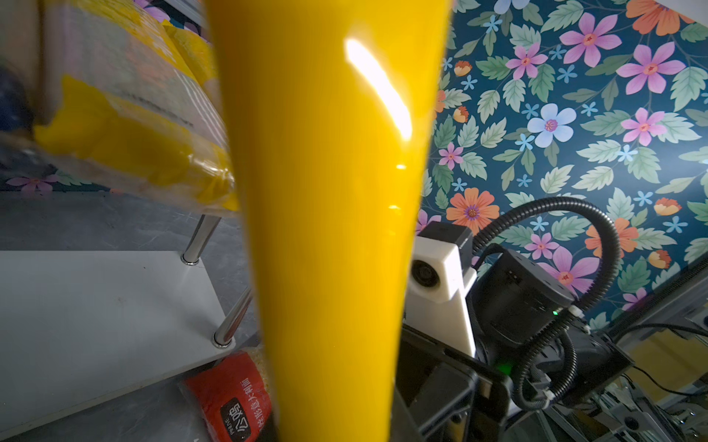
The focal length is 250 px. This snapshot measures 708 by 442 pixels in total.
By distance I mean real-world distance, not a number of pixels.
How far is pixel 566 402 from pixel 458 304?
36.9cm

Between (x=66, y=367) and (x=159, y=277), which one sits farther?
(x=159, y=277)

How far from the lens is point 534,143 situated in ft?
1.870

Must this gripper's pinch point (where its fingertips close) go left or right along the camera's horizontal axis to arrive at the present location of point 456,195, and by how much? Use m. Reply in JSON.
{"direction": "right", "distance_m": 0.306}

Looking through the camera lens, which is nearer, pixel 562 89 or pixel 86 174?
pixel 86 174

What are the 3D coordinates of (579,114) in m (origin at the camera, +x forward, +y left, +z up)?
(0.535, -0.523, 0.223)

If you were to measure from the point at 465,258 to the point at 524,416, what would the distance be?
0.330 feet

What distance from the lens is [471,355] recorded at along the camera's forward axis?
0.166 metres

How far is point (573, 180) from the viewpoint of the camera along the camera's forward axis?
0.551m

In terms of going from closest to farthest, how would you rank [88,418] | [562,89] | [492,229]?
[492,229] → [88,418] → [562,89]

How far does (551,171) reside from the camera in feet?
1.850

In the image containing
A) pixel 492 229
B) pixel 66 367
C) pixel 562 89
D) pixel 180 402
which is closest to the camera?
pixel 180 402

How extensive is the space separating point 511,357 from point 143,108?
0.269 metres

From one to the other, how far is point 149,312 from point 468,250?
407mm

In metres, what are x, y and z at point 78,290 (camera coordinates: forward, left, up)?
(0.310, 0.330, -0.078)

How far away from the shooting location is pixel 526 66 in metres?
0.561

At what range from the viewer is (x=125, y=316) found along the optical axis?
32.3 cm

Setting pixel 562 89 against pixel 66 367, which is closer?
pixel 66 367

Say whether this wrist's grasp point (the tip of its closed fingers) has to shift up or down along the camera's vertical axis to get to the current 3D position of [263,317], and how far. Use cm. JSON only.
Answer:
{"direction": "up", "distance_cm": 3.3}

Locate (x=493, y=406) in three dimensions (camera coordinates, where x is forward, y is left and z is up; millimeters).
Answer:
(82, -52, -57)

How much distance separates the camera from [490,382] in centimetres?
8.2

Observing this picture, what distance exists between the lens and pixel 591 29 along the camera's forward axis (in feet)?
1.689

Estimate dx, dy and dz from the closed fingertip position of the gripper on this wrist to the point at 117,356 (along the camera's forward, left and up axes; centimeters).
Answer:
(19.3, 25.9, -9.4)

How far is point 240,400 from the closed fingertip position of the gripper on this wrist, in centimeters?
34.1

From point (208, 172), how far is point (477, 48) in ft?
2.393

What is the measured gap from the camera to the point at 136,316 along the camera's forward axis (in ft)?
1.086

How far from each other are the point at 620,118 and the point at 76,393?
961 millimetres
